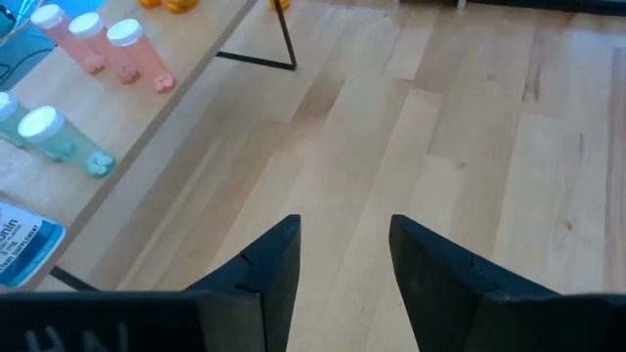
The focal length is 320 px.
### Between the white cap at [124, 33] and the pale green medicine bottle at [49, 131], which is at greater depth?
The white cap.

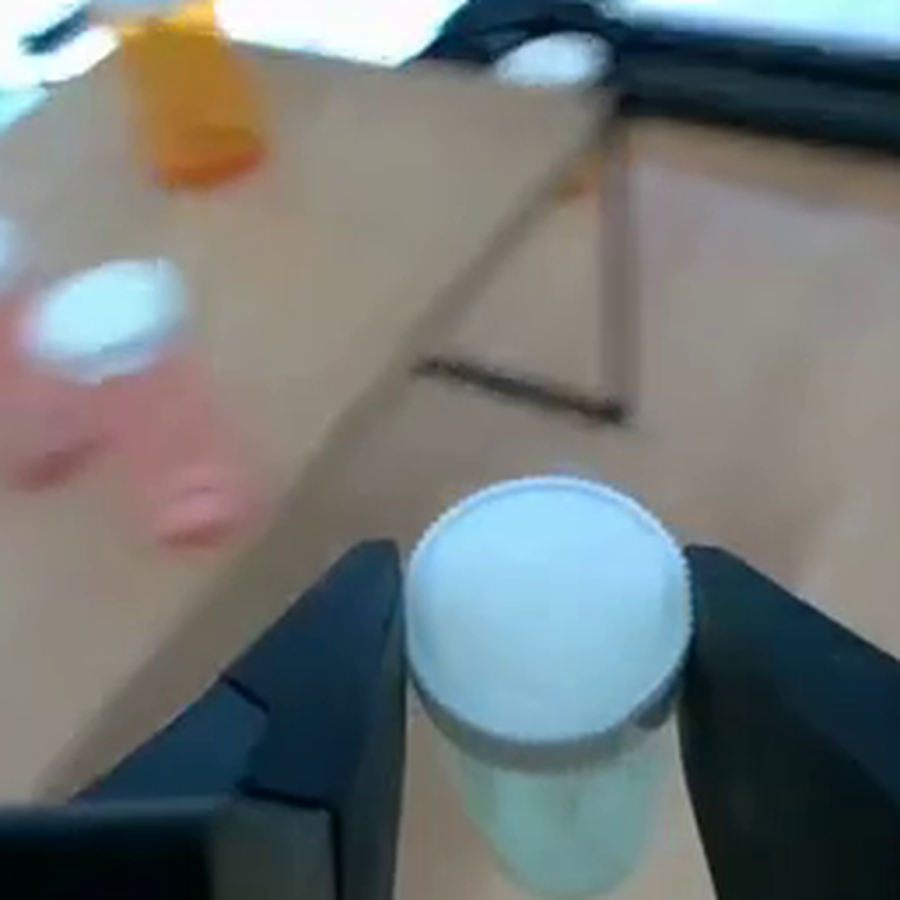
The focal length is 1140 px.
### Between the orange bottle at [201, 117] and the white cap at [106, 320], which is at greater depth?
The orange bottle.

